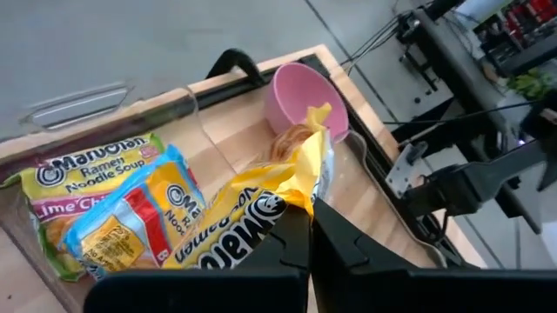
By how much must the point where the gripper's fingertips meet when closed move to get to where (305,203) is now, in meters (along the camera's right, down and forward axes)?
(-0.002, -0.004, -0.016)

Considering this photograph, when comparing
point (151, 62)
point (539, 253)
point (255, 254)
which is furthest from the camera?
point (539, 253)

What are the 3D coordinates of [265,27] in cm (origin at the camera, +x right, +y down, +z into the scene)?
(-11.7, -97.0, 206.6)

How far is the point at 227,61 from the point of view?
0.459m

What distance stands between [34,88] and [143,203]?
117.6 centimetres

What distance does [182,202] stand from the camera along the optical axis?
0.263 meters

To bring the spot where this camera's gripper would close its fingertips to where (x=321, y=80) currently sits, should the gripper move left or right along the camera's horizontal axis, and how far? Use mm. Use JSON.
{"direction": "right", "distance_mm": 61}

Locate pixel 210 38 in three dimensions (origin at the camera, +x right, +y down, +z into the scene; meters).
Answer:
(-0.424, -0.724, 1.686)

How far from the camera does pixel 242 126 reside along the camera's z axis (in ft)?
1.432

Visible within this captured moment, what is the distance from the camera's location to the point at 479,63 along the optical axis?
37.80 inches

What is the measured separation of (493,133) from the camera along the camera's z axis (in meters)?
0.851

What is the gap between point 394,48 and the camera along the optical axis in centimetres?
347.1

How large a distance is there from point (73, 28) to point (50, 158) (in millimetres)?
1336

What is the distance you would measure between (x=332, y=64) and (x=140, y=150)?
515mm

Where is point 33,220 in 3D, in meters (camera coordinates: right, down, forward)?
(-0.205, 0.051, 0.231)

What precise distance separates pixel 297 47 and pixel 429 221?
191.1 centimetres

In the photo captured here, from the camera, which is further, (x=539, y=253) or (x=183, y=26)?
(x=539, y=253)

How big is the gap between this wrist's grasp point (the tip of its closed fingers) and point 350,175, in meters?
0.444

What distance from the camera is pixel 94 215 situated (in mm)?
217

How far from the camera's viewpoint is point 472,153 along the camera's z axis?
2.911 feet

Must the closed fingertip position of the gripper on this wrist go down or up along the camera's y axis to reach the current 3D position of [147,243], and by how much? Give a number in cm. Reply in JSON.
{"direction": "down", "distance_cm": 4.9}

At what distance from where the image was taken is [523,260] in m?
2.970

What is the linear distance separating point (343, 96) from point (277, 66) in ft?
0.555

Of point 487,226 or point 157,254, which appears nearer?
point 157,254

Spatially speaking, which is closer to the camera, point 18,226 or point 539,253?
point 18,226

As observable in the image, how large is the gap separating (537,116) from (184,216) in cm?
38.1

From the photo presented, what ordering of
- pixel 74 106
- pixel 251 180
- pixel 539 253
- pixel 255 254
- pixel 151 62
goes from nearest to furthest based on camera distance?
pixel 255 254
pixel 251 180
pixel 74 106
pixel 151 62
pixel 539 253
